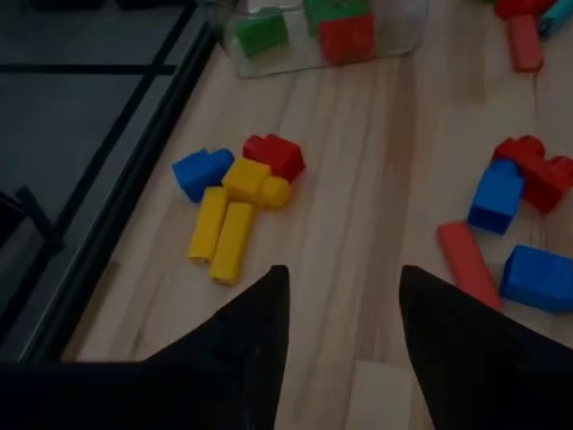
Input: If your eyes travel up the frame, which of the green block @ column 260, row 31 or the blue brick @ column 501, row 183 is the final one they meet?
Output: the green block
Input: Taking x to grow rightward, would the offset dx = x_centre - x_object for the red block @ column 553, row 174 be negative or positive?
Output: negative
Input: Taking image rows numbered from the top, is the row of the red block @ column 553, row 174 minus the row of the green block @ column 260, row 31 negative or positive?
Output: positive
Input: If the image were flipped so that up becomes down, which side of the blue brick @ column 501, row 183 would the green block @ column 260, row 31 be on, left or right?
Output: left
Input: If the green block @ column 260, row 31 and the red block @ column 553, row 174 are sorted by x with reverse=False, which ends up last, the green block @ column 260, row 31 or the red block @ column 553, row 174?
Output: the red block
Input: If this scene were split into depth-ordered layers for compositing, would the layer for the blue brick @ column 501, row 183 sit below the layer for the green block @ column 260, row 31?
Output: no
